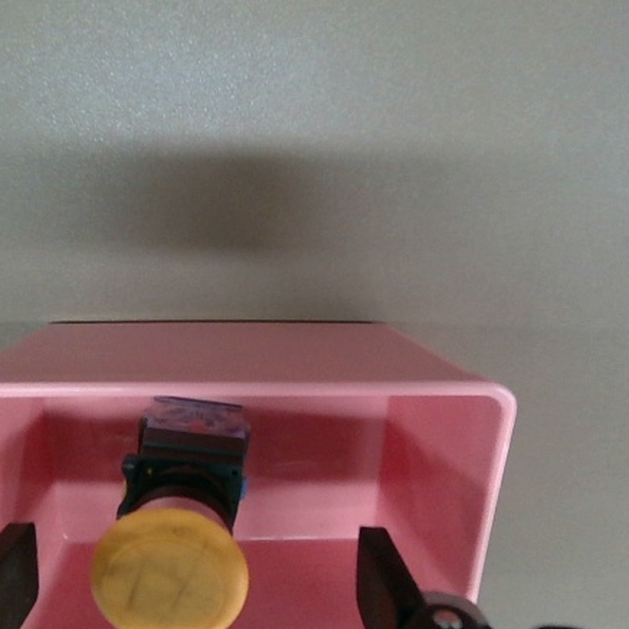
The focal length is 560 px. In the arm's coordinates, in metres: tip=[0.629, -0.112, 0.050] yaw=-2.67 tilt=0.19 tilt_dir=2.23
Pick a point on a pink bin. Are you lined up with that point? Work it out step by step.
Pink bin: at (207, 373)
Going straight down, the gripper lands at: (203, 541)
Offset right in the picture: about 0.004 m
Offset up in the picture: about 0.055 m
Picture right, in the arm's axes = (cos(yaw), sin(yaw)) = (cos(-2.67), sin(-2.67)) = (-0.891, -0.454)
Picture up, in the arm's axes = (-sin(yaw), cos(yaw)) = (0.454, -0.891)
Move = offset right * picture right + offset up * picture up = 0.004 * (-0.891, -0.454) + 0.055 * (0.454, -0.891) = (0.021, -0.051) m
Target = tip + move = (0.629, -0.112) + (0.021, -0.051) = (0.650, -0.163) m
Distance to move = sqrt(0.021^2 + (-0.051)^2) = 0.055 m
Lined up (within 0.02 m)? 0.055 >= 0.02, so no
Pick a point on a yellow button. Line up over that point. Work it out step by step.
Yellow button: at (172, 573)
Going straight down, the gripper lands at: (203, 541)
Offset right in the picture: about -0.006 m
Offset up in the picture: about 0.014 m (measured in the arm's xy plane; from this camera angle, the point appears below the landing spot)
Picture right, in the arm's axes = (cos(yaw), sin(yaw)) = (cos(-2.67), sin(-2.67)) = (-0.891, -0.454)
Picture up, in the arm's axes = (-sin(yaw), cos(yaw)) = (0.454, -0.891)
Move = offset right * picture right + offset up * picture up = -0.006 * (-0.891, -0.454) + 0.014 * (0.454, -0.891) = (0.012, -0.010) m
Target = tip + move = (0.629, -0.112) + (0.012, -0.010) = (0.641, -0.122) m
Distance to move = sqrt(0.012^2 + (-0.010)^2) = 0.016 m
Lined up to begin with (within 0.02 m)? 0.016 < 0.02, so yes
